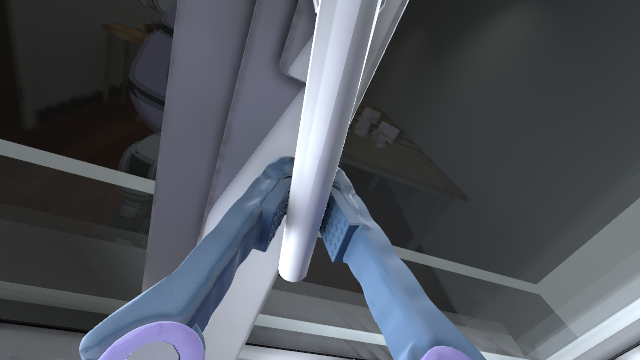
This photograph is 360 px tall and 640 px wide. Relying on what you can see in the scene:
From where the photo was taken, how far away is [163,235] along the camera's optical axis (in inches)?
7.73

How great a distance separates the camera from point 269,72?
124 millimetres

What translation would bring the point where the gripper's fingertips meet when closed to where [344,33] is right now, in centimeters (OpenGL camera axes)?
(1.5, 4.3, 6.3)

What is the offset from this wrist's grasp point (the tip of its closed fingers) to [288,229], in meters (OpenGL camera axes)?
(-0.006, -0.019, 0.022)

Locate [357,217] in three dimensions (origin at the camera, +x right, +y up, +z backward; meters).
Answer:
(0.015, -0.015, -0.105)

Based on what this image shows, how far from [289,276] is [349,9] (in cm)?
11.1

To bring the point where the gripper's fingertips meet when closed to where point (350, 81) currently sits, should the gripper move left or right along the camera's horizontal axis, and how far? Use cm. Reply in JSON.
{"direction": "right", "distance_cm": 1.7}

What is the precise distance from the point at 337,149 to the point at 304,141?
12 millimetres

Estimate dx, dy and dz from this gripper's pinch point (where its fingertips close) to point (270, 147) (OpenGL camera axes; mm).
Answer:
(-19, 20, -7)

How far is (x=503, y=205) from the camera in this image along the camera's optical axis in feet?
7.922

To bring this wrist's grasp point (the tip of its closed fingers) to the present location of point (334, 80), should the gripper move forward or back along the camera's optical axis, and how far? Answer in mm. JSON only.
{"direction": "back", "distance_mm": 57}

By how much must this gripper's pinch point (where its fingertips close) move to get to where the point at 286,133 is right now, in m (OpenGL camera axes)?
(-0.010, 0.027, -0.004)

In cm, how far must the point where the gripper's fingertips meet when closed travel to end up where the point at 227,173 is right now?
4.7

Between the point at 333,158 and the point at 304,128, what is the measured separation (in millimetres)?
15

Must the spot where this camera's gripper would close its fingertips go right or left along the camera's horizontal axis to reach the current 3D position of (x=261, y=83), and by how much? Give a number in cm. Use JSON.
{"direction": "left", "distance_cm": 2.0}

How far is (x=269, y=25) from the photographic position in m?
0.114

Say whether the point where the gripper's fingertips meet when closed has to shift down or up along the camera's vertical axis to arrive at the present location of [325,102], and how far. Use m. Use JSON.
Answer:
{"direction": "up", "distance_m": 0.027}

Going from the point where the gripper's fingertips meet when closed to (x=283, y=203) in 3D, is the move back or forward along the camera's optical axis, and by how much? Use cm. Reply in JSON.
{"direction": "back", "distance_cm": 3.2}

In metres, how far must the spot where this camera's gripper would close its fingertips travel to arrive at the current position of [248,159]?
0.036

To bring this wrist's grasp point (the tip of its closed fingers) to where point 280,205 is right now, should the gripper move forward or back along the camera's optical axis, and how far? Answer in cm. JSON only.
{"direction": "back", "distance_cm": 3.4}
